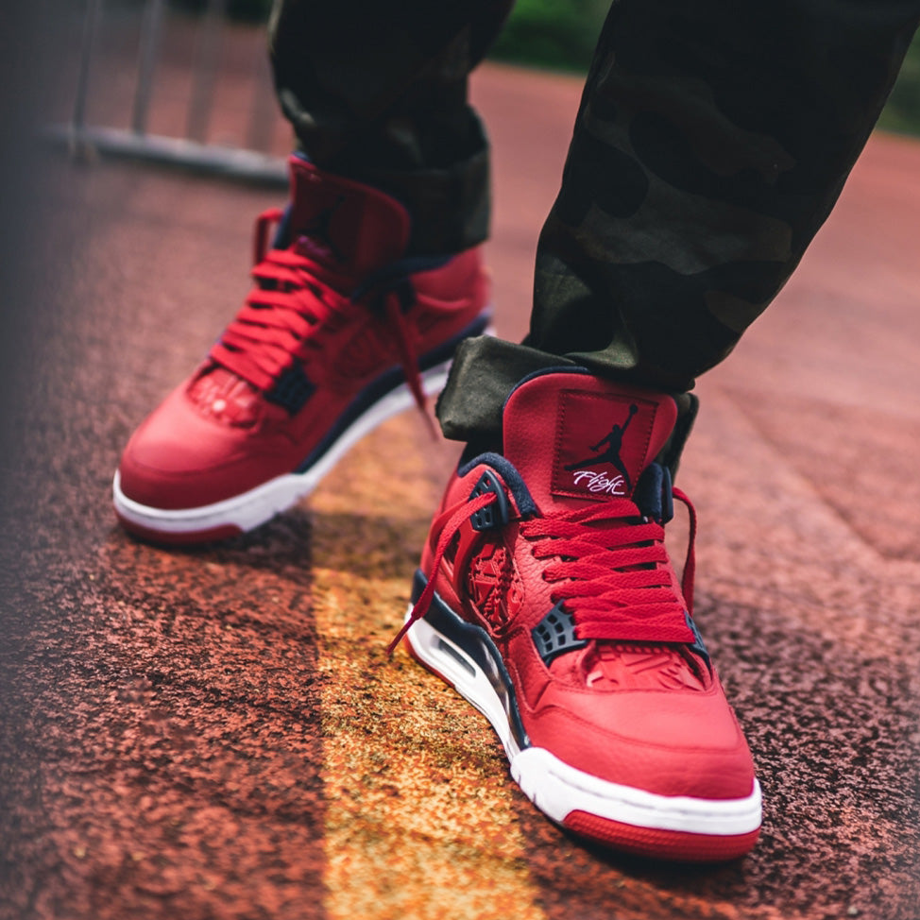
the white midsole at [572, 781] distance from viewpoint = 0.70 m
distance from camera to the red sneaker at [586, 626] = 0.74 m
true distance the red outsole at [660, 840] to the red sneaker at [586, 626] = 0.11 m
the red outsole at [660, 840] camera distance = 0.68 m
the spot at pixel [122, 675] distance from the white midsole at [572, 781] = 0.23 m
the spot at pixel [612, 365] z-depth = 0.77 m
